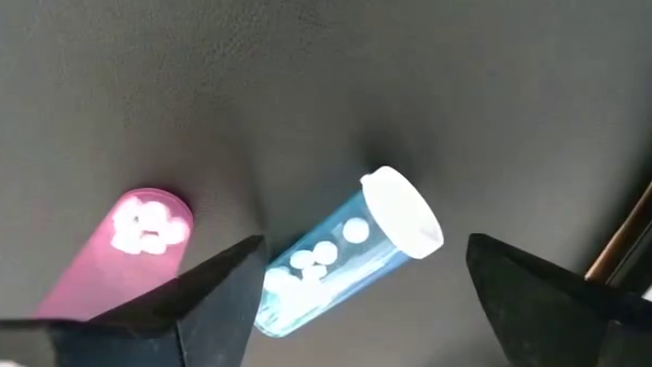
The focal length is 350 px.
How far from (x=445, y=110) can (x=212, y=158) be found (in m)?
0.065

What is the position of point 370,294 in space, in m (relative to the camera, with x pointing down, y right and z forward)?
(0.044, 0.018, 0.139)

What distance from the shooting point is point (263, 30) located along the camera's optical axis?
0.259 feet

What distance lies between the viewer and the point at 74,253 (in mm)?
112

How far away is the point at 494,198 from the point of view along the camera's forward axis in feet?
0.377

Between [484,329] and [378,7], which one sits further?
[484,329]

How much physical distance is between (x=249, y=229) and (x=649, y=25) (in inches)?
4.81

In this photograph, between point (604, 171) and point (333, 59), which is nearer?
point (333, 59)

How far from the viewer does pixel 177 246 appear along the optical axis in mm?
102

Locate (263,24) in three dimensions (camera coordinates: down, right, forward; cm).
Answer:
(-3.5, -1.4, 7.8)

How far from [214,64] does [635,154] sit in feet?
0.427

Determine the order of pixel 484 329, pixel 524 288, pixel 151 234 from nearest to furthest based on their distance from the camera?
pixel 524 288
pixel 151 234
pixel 484 329

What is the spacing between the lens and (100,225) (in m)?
0.099

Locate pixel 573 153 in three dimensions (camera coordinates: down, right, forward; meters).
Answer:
(-0.009, 0.078, 0.107)

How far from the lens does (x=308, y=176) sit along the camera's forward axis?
103mm

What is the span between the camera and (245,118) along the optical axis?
0.298 feet

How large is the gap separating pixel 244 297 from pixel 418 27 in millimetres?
77

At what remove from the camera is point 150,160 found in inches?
3.75

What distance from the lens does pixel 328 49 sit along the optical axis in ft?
0.270

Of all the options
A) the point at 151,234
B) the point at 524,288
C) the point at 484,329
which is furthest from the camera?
the point at 484,329

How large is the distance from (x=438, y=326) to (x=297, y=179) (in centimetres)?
10.5

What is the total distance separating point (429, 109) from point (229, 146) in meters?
0.055
